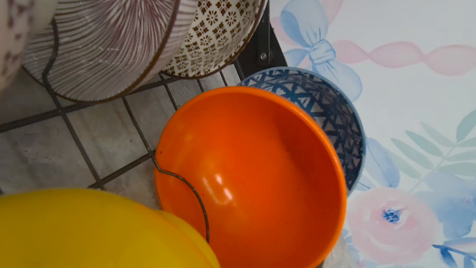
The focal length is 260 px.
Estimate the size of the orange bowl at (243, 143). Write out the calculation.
Physical size: about 10.7 cm
Opposite edges: (207, 92), (313, 267)
Size in the image = sqrt((313 - 207)^2 + (267 - 92)^2) = 205 px
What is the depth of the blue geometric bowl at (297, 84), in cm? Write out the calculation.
Physical size: about 9.1 cm
Opposite edges: (270, 68), (364, 161)
Size in the image = sqrt((364 - 270)^2 + (161 - 68)^2) = 132 px
Distance = focal length * physical size / size in the image = 260 * 9.1 / 132 = 17.9 cm
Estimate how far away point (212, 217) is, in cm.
17.6
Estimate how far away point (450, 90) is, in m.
0.29
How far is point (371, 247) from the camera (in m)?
0.43
